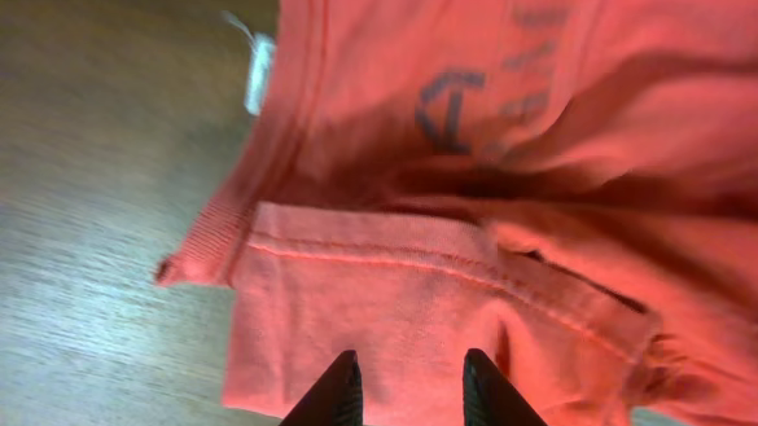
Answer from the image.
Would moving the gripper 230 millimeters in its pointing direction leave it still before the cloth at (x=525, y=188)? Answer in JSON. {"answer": false}
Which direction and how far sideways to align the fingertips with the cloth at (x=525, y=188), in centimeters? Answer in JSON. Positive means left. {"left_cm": -4.9}
